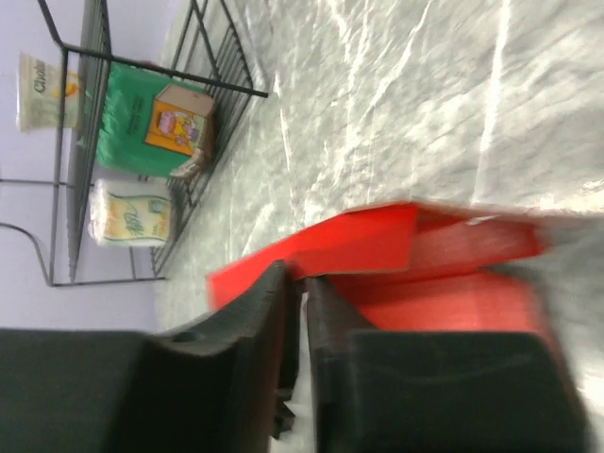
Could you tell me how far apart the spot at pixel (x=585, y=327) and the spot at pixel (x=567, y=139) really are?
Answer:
About 3.1 inches
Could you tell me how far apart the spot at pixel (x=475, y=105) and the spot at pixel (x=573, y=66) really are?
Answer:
About 1.7 inches
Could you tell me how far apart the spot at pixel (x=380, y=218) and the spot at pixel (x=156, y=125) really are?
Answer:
About 11.9 inches
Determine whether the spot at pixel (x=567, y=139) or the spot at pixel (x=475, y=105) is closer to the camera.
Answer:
The spot at pixel (x=567, y=139)
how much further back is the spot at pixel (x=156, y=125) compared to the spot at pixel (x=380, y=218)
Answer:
About 8.3 inches
